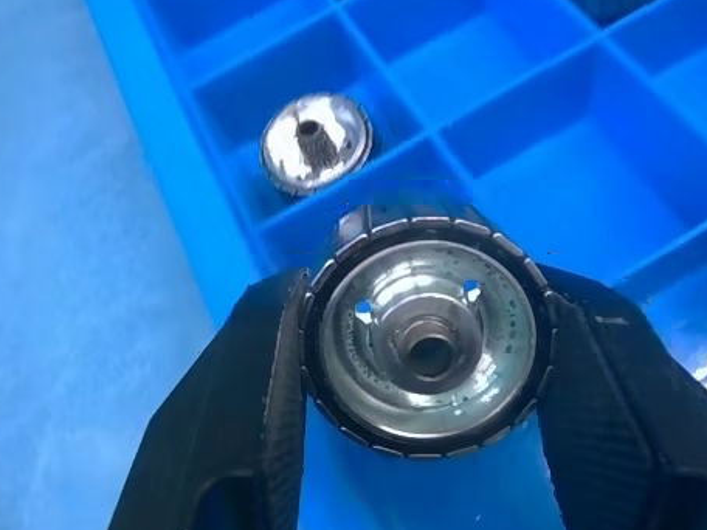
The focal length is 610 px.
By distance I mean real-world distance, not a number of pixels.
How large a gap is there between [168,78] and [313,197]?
5.1cm

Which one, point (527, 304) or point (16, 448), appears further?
point (16, 448)

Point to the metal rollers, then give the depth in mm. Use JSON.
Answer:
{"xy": [427, 329], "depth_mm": 85}

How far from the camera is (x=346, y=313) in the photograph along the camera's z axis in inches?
3.46

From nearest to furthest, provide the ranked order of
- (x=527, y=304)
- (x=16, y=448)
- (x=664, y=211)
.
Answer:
(x=527, y=304) < (x=664, y=211) < (x=16, y=448)

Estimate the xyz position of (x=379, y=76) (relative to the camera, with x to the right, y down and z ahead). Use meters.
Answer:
(0.007, -0.051, 0.163)

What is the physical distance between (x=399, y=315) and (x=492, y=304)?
0.013 metres

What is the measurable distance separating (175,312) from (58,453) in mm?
51

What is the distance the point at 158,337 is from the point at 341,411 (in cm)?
10.9

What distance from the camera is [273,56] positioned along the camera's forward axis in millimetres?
174

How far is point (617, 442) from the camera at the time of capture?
0.064 meters

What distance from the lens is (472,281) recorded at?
8.6cm

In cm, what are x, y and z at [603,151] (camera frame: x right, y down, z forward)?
(6.8, -3.1, 16.3)

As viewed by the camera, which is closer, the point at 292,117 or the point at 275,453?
the point at 275,453

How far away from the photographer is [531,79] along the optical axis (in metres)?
0.146

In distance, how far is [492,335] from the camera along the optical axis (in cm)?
8.7

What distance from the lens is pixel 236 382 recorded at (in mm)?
68

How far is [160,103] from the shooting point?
0.152 m
